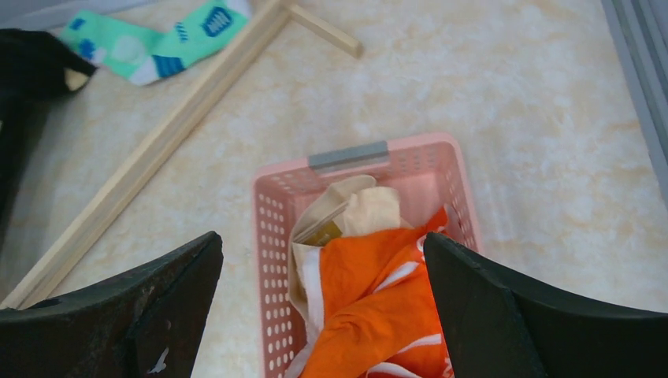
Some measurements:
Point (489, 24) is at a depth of 42.6 cm.
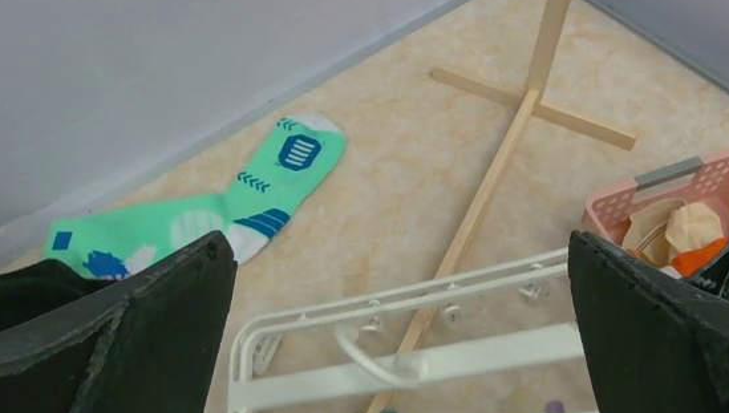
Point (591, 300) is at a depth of 12.9 cm.
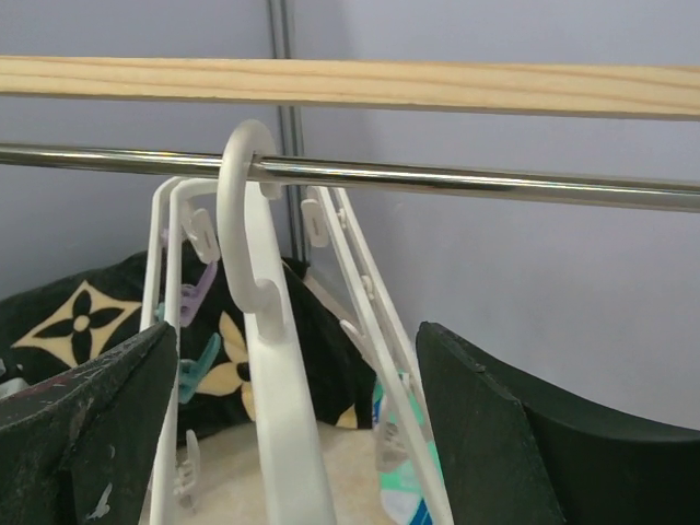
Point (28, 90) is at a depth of 15.1 cm.
